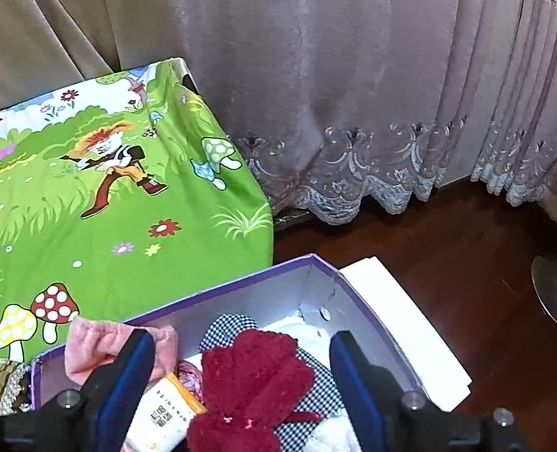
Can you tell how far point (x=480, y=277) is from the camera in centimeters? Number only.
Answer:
109.6
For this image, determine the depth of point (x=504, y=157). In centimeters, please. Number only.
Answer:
124.9
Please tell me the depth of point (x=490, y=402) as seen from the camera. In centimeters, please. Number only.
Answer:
75.2
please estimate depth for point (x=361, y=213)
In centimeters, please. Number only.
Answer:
127.4
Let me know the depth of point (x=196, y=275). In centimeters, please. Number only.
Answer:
31.3
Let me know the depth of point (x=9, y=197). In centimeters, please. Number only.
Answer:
39.6
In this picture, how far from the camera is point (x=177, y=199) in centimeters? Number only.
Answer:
39.3
